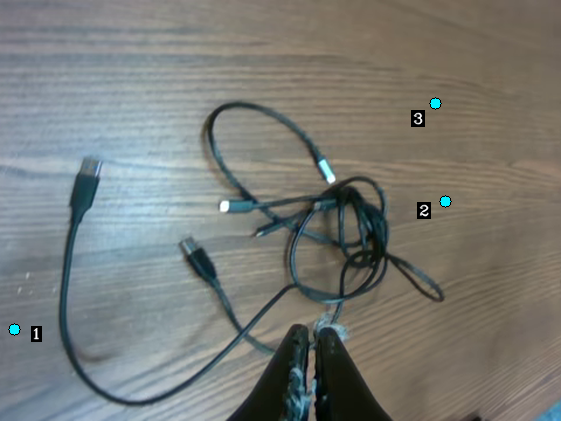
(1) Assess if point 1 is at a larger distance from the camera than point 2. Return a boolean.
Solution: False
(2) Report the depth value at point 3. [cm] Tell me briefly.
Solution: Around 50.5 cm.
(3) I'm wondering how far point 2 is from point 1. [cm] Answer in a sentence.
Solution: I get 47.9 cm.
